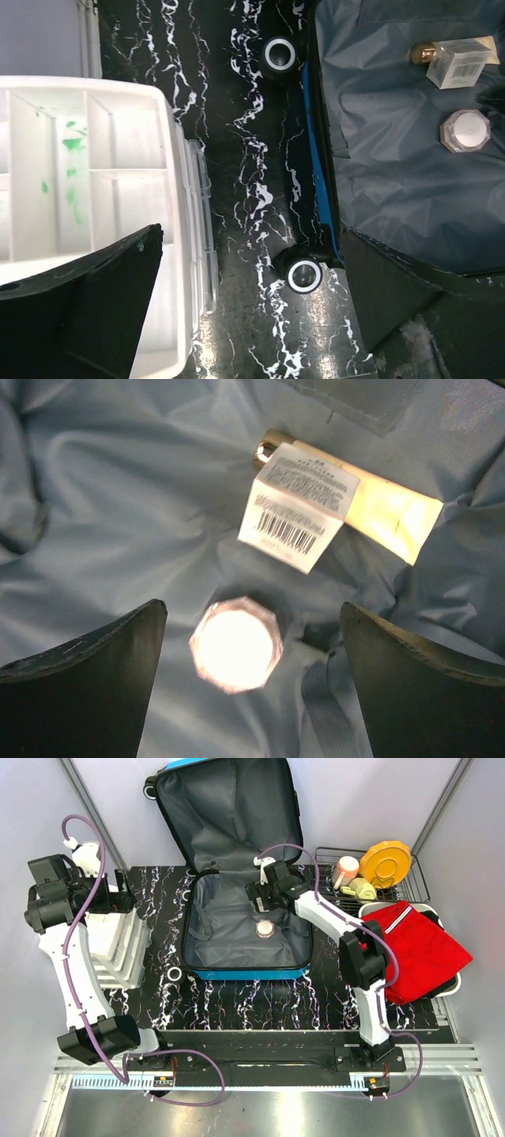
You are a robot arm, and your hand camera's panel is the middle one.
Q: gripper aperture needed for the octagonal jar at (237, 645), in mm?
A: 63
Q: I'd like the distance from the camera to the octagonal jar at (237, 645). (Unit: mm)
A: 219
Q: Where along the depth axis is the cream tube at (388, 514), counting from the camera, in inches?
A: 8.8
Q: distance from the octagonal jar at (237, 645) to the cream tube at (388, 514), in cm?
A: 14.5
